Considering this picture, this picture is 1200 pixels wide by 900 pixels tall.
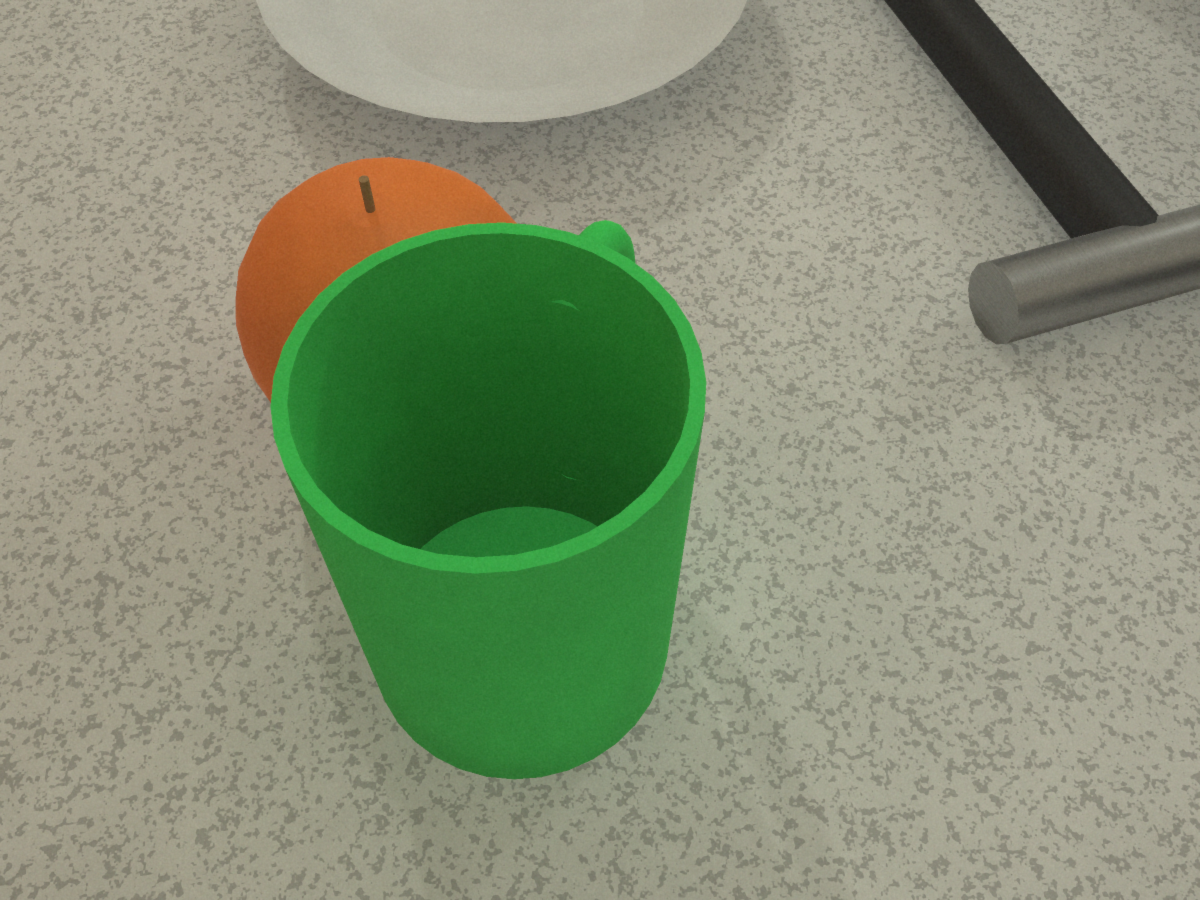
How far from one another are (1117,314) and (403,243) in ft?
0.83

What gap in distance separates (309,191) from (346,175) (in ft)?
0.03

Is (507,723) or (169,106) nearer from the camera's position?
(507,723)

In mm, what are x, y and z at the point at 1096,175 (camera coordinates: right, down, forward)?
(163, -90, 363)

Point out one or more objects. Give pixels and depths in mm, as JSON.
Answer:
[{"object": "mug", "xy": [500, 455], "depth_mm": 293}]

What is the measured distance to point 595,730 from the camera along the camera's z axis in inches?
10.37

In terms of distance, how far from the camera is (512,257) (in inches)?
9.07

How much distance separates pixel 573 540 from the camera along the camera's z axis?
7.33 inches

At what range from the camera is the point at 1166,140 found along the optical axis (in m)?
0.41

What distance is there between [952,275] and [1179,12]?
18.6 cm

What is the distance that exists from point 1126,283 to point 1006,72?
97 millimetres

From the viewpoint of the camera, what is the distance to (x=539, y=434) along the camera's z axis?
0.935 feet

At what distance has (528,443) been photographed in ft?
0.95

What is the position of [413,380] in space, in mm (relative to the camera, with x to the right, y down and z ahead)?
(-43, -16, 254)

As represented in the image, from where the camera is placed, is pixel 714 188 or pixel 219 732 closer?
pixel 219 732

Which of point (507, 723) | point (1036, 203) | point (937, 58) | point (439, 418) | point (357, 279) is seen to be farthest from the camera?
point (937, 58)

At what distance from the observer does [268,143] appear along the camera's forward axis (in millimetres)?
404

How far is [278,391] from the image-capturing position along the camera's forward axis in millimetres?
202
